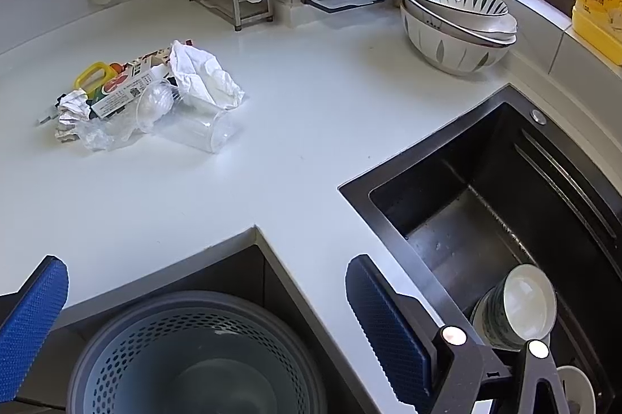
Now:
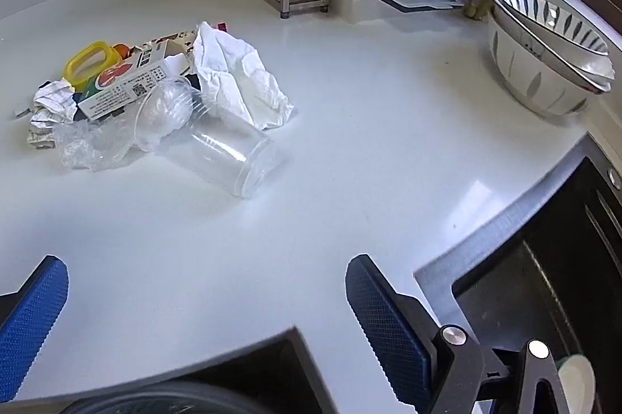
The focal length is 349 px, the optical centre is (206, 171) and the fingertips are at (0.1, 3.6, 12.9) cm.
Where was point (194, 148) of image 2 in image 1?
[178, 126]
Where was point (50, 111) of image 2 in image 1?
[72, 112]
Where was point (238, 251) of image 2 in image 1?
[213, 185]
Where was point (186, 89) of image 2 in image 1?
[168, 87]
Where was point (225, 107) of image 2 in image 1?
[196, 97]
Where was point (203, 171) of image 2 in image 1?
[186, 140]
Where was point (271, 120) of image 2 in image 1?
[229, 103]
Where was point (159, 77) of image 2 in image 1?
[148, 81]
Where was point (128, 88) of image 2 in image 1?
[127, 91]
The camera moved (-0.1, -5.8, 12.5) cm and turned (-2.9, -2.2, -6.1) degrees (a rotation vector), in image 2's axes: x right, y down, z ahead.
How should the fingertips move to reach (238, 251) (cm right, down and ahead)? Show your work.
In image 1: (213, 185)
Lens distortion: small
With the camera's turn undone = (213, 185) rotated by (2.9, 2.2, 6.1) degrees = (226, 169)
Parallax in y = 169 − 251 = -82 px
Pixels from centre = 169 − 171 = -2 px
Depth = (focal length × move down − pixels from centre × move ahead) ÷ parallax = (349 × (-5.8) − (-2) × 12.5) ÷ (-82) = (-2024.2 − (-25)) ÷ (-82) = -1999.2 ÷ (-82) = 24.4 cm
Right of the camera = (x − centre x) × depth ÷ focal length = (238 − 206) × 24.4 ÷ 349 = 2.2 cm
Down from the camera = (y − centre y) × depth ÷ focal length = (251 − 171) × 24.4 ÷ 349 = 5.6 cm
From the fingertips = (right, down, depth) − fingertips = (2.2, 5.6, 24.4) − (0.1, 3.6, 12.9) = (2.1, 2.0, 11.5) cm
Would the fingertips close on that exact spot? no
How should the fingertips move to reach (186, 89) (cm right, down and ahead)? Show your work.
In image 1: (168, 87)
Lens distortion: small
With the camera's turn undone = (168, 87) rotated by (2.9, 2.2, 6.1) degrees = (191, 65)
Parallax in y = 65 − 89 = -24 px
Pixels from centre = 65 − 171 = -106 px
Depth = (focal length × move down − pixels from centre × move ahead) ÷ parallax = (349 × (-5.8) − (-106) × 12.5) ÷ (-24) = (-2024.2 − (-1325)) ÷ (-24) = -699.2 ÷ (-24) = 29.1 cm
Right of the camera = (x − centre x) × depth ÷ focal length = (186 − 206) × 29.1 ÷ 349 = -1.7 cm
Down from the camera = (y − centre y) × depth ÷ focal length = (89 − 171) × 29.1 ÷ 349 = -6.8 cm
From the fingertips = (right, down, depth) − fingertips = (-1.7, -6.8, 29.1) − (0.1, 3.6, 12.9) = (-1.8, -10.4, 16.2) cm
Would the fingertips close on that exact spot? no
